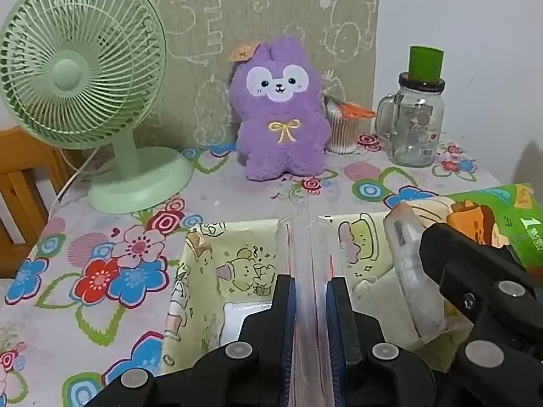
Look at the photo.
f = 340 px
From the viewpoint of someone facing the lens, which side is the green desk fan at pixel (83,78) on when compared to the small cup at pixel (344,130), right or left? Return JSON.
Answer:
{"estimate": "right"}
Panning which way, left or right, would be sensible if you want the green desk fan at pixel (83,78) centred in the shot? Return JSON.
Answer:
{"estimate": "left"}
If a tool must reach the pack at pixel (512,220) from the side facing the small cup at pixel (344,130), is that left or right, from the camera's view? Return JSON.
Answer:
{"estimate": "left"}
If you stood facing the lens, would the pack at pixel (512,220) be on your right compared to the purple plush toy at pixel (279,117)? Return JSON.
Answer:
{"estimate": "no"}
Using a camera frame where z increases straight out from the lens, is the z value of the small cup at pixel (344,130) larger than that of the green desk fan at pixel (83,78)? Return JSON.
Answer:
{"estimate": "yes"}
